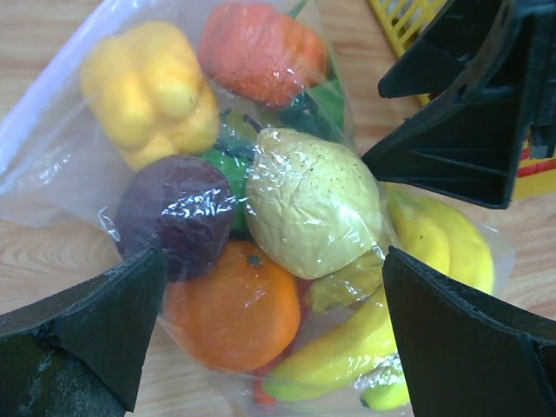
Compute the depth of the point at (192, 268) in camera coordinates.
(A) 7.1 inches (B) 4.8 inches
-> A
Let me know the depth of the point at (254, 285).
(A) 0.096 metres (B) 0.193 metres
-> B
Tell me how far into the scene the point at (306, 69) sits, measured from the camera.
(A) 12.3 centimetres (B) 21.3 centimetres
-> B
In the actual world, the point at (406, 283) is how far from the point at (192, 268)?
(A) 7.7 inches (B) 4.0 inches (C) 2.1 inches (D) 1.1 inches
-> B
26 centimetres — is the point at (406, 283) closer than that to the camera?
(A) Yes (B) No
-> A
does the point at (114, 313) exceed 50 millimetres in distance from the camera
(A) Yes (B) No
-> A
